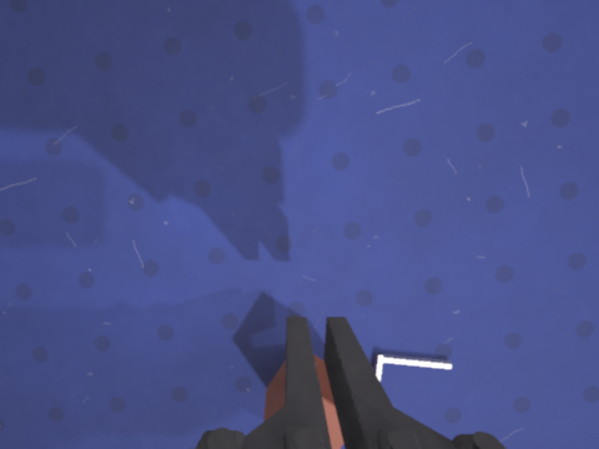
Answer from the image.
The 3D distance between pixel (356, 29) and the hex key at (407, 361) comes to 141 mm.
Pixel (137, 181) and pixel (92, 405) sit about 107 mm from each other.
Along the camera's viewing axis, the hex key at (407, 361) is 137 mm out.
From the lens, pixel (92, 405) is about 133 mm away.
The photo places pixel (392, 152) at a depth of 132 mm.
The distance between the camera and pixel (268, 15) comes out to 124 mm.
